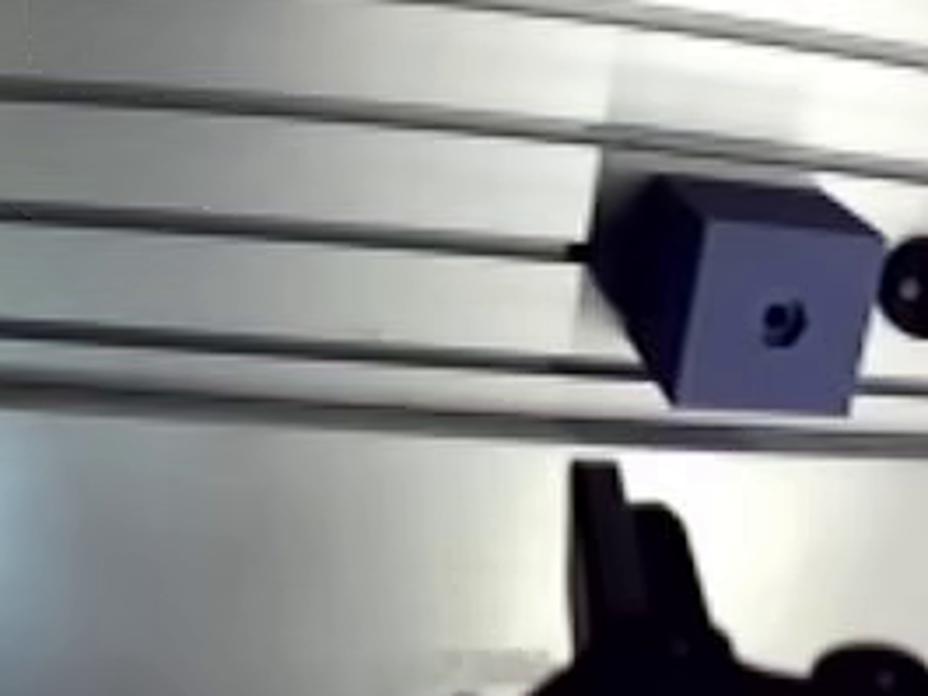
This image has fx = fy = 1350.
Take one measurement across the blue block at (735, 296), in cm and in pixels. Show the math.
True span ≈ 11.1 cm
Opposite edges: (600, 284), (869, 308)
Span in pixels = √((869 − 600)² + (308 − 284)²) = 270 px
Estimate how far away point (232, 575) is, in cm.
57.0
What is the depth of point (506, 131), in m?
0.536
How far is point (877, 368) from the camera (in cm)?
59.0
